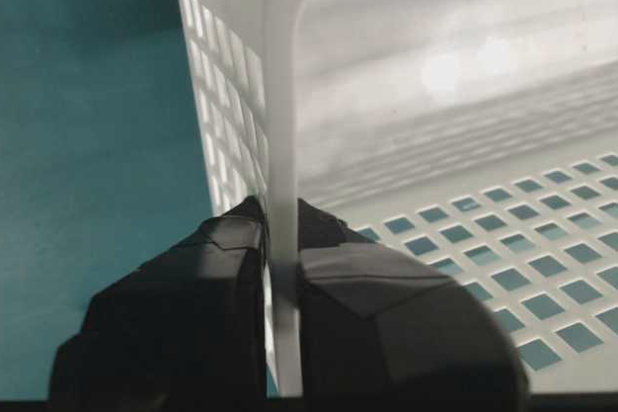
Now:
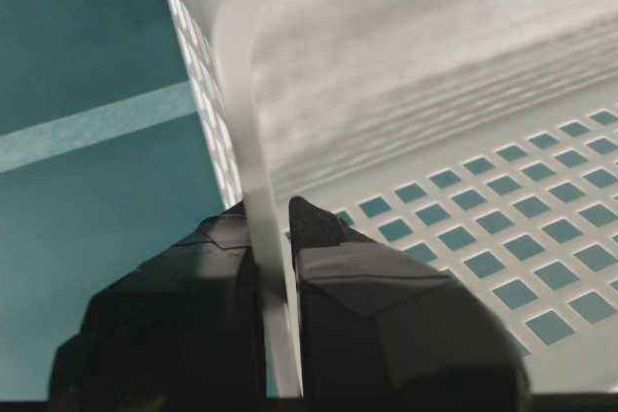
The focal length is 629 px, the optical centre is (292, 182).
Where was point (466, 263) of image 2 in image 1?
out of view
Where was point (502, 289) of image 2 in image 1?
out of view
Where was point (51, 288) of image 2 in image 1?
out of view
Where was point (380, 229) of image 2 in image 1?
out of view
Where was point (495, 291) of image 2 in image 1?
out of view
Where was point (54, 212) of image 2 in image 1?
out of view
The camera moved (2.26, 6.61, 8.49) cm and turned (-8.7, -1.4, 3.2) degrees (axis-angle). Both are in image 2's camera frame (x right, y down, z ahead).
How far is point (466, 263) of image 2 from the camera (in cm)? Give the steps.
Same point in image 1: out of view, so can't triangulate
Depth ≈ 22.9 cm
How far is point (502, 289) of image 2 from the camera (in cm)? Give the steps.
Same point in image 1: out of view, so can't triangulate
Depth ≈ 21.9 cm
